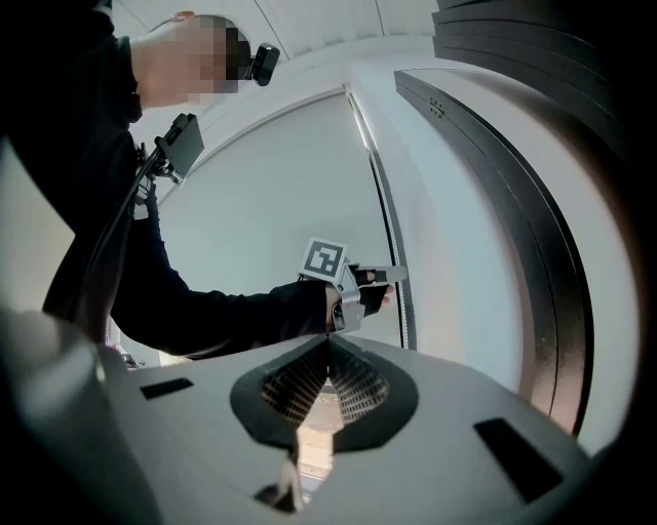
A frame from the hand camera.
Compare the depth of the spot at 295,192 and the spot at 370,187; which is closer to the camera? spot at 370,187
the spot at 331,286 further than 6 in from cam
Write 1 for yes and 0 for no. 1
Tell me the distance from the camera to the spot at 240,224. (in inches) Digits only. 26.1
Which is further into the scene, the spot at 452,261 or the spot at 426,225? spot at 426,225
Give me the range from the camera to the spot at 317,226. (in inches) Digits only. 20.8
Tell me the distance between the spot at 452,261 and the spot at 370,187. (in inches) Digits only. 17.1
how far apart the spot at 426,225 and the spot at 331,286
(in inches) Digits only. 7.2
